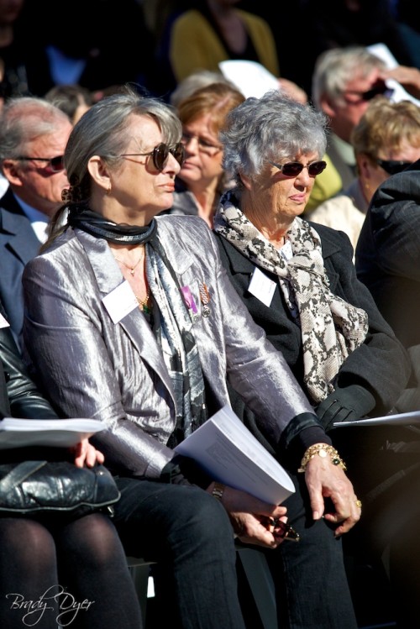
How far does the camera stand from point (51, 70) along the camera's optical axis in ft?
48.3

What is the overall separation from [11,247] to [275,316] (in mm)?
2063

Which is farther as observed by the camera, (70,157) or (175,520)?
(70,157)

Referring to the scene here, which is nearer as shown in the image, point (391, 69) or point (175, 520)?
point (175, 520)

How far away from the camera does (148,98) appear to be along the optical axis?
7.61 meters

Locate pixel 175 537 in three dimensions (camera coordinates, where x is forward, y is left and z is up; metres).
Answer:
(6.12, 0.10, -0.67)

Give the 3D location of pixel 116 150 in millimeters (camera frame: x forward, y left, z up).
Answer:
(7363, 340, 595)

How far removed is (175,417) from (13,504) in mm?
1360

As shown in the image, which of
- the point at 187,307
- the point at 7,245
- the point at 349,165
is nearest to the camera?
the point at 187,307

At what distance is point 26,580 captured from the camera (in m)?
5.74

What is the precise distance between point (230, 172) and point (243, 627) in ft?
9.38

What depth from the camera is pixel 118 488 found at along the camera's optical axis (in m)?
6.50

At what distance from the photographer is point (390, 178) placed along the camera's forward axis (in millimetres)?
8727

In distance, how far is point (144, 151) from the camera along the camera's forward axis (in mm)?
7383

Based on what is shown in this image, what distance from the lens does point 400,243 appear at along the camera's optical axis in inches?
335

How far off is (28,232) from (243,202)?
5.44ft

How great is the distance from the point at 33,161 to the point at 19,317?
52.6 inches

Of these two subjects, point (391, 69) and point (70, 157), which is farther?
point (391, 69)

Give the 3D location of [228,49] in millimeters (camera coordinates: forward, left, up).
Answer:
(15289, -143, 2002)

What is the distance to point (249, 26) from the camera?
15758 mm

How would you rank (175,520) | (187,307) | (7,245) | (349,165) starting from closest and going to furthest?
(175,520)
(187,307)
(7,245)
(349,165)

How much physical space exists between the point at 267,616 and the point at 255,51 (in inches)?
362

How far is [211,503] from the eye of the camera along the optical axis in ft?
20.5
